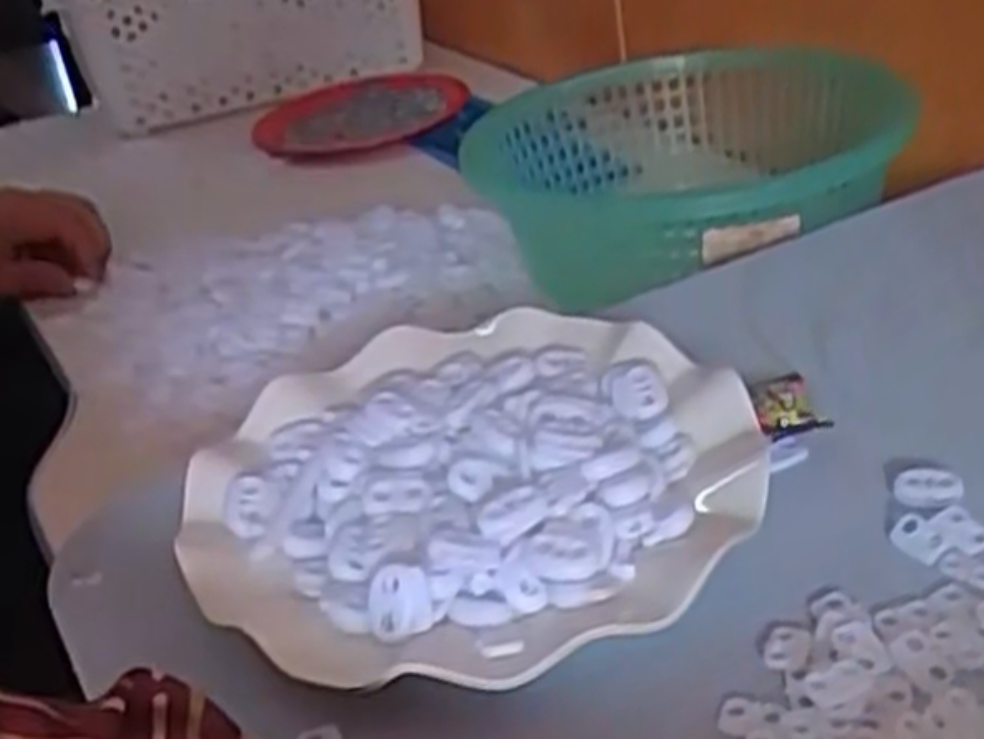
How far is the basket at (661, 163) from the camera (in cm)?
67.1
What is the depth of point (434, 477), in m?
0.400
